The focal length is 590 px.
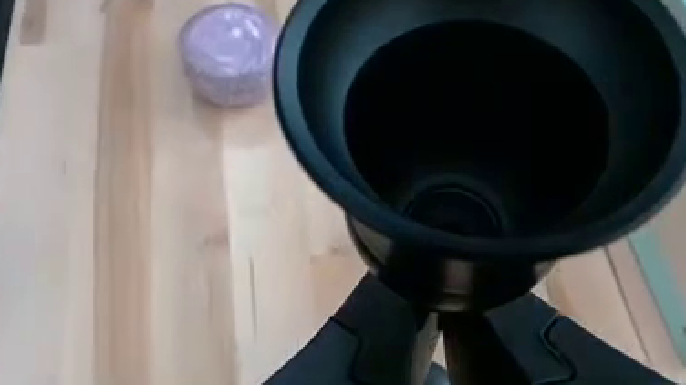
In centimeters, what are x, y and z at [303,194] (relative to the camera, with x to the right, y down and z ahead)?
(-2.3, 0.1, 36.7)

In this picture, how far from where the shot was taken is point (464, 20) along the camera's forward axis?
0.081 m

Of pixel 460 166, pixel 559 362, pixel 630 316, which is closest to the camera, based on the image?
pixel 559 362

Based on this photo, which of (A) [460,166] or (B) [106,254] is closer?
(A) [460,166]

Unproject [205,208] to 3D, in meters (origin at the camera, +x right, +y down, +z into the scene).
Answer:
(-0.081, 0.010, 0.360)

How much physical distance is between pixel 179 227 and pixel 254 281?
5.7 cm

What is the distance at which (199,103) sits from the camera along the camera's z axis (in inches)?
15.65

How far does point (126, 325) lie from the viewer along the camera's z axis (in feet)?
1.067

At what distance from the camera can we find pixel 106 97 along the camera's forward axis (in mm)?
397

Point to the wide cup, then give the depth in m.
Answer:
(491, 86), 0.087 m

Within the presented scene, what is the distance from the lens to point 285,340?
32.3 cm

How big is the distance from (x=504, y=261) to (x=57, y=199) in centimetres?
35.5

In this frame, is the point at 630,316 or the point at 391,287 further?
the point at 630,316

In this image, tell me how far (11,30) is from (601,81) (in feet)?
1.464

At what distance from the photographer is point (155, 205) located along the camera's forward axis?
36.0 cm

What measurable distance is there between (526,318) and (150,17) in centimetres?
42.0

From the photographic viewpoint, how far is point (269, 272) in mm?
342

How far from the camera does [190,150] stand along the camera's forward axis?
380 mm
